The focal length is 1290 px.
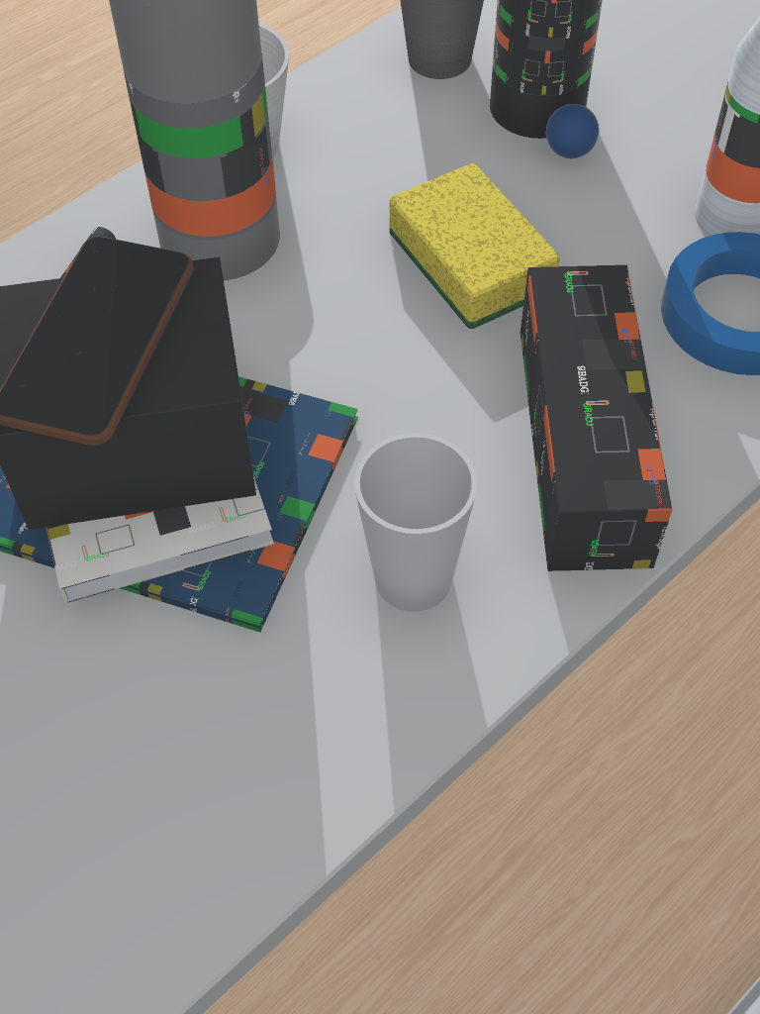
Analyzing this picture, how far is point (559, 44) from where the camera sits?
929 millimetres

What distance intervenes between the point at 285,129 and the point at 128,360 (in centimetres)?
37.3

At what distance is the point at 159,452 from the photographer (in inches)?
28.76

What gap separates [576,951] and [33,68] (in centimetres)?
159.8

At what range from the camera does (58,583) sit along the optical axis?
0.75m

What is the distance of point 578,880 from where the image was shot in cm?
134.3

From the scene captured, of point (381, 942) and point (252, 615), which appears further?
point (381, 942)

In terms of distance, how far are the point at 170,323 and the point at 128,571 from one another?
14.8cm

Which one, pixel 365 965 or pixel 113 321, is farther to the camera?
pixel 365 965

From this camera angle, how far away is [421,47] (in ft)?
3.34

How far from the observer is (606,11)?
3.570 feet

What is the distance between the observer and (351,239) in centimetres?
94.1

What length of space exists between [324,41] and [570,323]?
1.49m

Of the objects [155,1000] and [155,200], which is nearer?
[155,1000]

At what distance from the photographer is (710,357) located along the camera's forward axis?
34.02 inches

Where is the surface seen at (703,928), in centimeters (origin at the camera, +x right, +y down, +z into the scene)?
(33.0, 43.0, 131.5)

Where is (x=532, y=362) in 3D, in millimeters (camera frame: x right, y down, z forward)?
(98, -92, 824)
